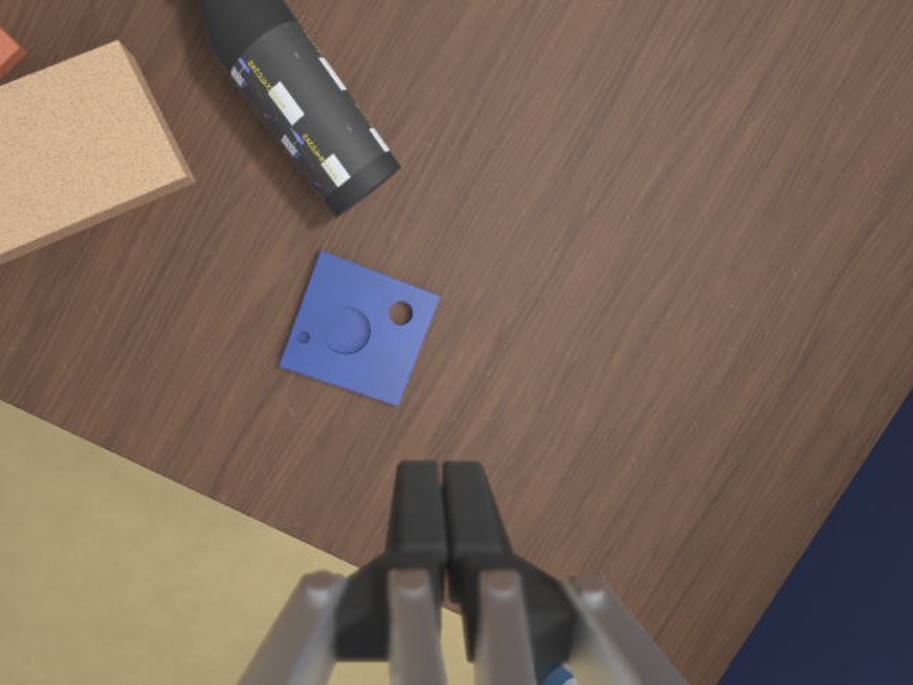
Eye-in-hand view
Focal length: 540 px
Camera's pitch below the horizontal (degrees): 74
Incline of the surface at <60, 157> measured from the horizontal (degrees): 0
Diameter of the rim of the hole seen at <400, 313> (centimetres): 2.1
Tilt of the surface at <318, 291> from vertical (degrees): 90
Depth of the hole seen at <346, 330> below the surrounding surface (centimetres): 0.6
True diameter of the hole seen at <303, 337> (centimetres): 1.0
